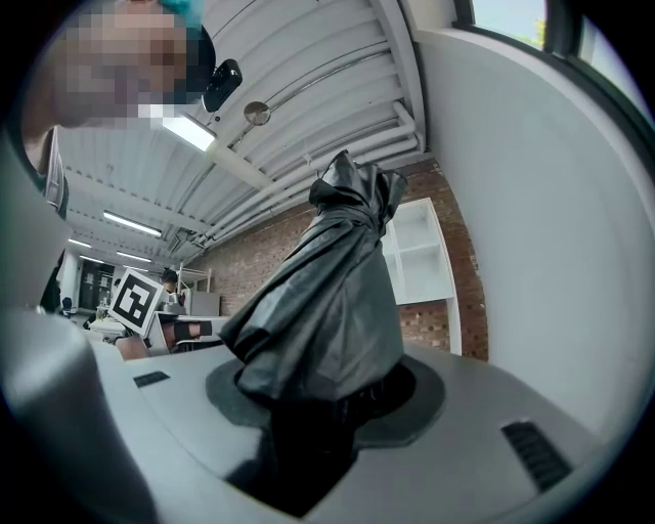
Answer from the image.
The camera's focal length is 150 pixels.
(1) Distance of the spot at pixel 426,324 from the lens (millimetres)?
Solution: 989 millimetres.
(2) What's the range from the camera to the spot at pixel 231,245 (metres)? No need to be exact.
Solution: 2.61 metres.
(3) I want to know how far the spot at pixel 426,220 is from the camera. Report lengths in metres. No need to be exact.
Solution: 1.04 metres.
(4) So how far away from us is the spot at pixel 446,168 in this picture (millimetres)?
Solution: 1031 millimetres.
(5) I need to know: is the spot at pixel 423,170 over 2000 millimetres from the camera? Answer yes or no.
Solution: No.
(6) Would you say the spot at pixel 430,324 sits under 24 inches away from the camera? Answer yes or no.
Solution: No.
